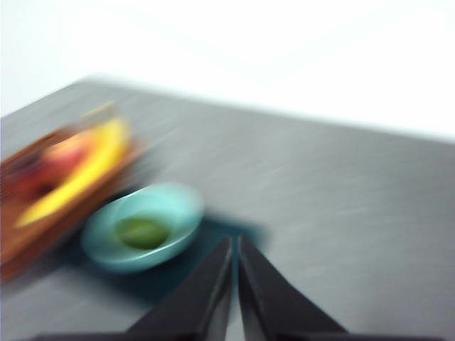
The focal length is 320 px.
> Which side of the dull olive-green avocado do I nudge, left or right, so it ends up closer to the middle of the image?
left
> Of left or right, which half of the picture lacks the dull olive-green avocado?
right
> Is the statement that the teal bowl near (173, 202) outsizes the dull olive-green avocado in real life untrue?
no
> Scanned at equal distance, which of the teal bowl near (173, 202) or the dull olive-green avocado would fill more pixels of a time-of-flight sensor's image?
the teal bowl
